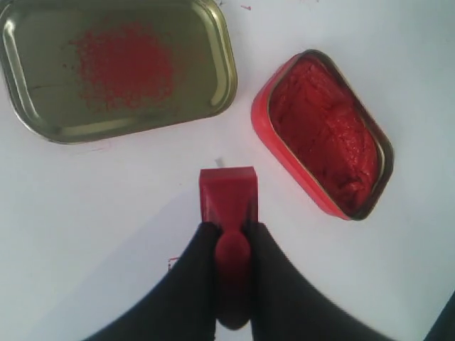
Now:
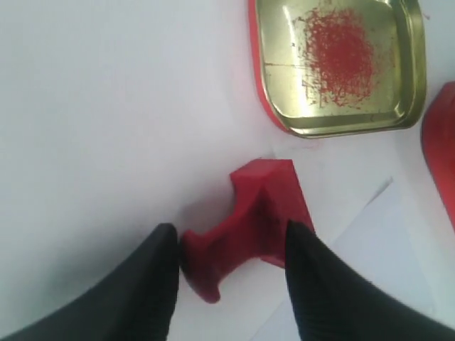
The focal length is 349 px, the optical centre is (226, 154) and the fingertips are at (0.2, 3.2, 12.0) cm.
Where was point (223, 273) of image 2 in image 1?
out of view
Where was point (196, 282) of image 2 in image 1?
out of view
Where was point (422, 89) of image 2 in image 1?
[234, 77]
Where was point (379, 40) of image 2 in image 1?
[178, 42]
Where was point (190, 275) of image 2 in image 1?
out of view
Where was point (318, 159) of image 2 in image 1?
[111, 157]
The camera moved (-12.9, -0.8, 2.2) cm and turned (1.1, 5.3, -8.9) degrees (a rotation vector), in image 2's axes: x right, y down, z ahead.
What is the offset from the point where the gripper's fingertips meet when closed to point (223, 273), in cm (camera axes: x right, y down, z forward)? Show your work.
Match in image 1: out of view, so can't triangulate
Depth ≈ 12.3 cm
Right of the camera = (x - centre x) × depth / focal length = (223 - 226) × 12.3 / 349 = -0.1 cm
Down from the camera = (y - centre y) × depth / focal length = (273 - 154) × 12.3 / 349 = 4.2 cm
From the fingertips = (right, down, depth) - fingertips = (-0.1, 4.2, 12.3) - (0.2, 3.2, 12.0) = (-0.3, 1.0, 0.3) cm
Between the fingers? maybe
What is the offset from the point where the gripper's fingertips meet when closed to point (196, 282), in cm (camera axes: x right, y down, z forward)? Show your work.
Match in image 1: out of view, so can't triangulate
Depth ≈ 12.2 cm
Right of the camera = (x - centre x) × depth / focal length = (196 - 226) × 12.2 / 349 = -1.0 cm
Down from the camera = (y - centre y) × depth / focal length = (282 - 154) × 12.2 / 349 = 4.5 cm
From the fingertips = (right, down, depth) - fingertips = (-1.0, 4.5, 12.2) - (0.2, 3.2, 12.0) = (-1.2, 1.3, 0.2) cm
Between the fingers? maybe
